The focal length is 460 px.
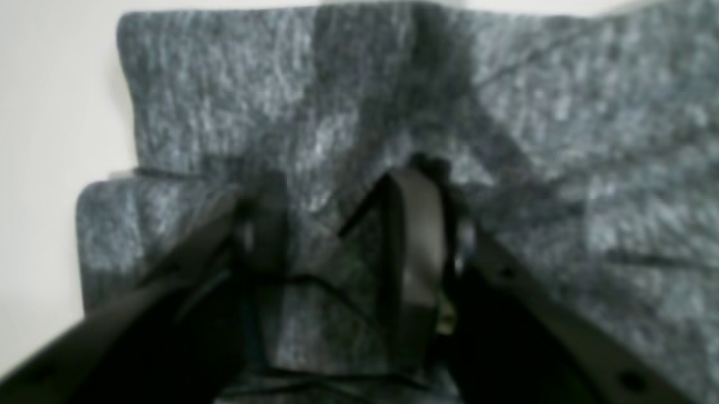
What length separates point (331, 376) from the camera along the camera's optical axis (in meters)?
0.114

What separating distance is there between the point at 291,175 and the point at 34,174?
85 millimetres

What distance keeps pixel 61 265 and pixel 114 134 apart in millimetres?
52

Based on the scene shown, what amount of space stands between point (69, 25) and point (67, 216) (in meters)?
0.055

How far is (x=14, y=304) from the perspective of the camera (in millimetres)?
155

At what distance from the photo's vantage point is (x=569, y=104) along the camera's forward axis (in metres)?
0.114

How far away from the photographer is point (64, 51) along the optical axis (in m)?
0.127

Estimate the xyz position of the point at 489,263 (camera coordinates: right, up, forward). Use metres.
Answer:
(0.025, -0.012, 0.090)

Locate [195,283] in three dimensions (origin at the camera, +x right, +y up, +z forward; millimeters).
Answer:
(-31, -15, 83)

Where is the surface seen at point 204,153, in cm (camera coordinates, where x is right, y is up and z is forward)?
(-4.1, 1.3, 12.2)

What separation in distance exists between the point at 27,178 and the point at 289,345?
9.9 centimetres

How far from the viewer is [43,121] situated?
13.3cm

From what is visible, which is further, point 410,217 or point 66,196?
point 66,196

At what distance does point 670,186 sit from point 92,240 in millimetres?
151

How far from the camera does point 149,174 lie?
0.411 feet

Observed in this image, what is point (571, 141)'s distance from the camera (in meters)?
0.114

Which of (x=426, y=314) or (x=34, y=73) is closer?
(x=426, y=314)

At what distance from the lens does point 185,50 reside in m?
0.122

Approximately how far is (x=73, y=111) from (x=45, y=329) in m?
0.079

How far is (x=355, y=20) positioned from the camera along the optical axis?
116 mm
